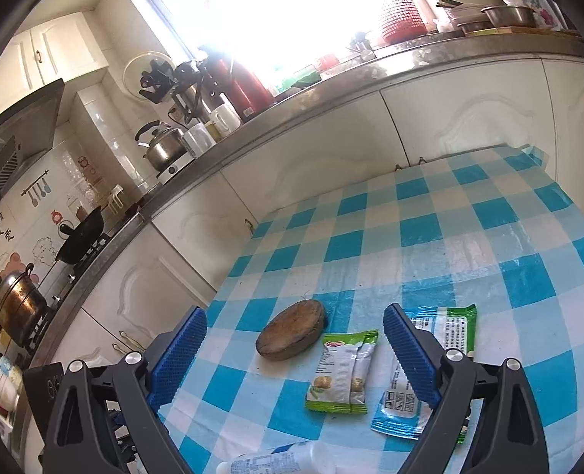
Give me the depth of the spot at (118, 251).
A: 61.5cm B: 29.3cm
A
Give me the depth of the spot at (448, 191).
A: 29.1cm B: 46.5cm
A
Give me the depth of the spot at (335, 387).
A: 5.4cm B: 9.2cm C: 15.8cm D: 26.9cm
C
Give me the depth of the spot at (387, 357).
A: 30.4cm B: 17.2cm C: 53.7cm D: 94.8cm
B
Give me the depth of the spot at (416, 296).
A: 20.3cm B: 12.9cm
A
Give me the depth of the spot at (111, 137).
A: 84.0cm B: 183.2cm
A
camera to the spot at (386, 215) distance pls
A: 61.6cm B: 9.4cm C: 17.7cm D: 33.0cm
D
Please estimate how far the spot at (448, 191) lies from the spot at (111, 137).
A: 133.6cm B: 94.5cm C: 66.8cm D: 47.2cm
A
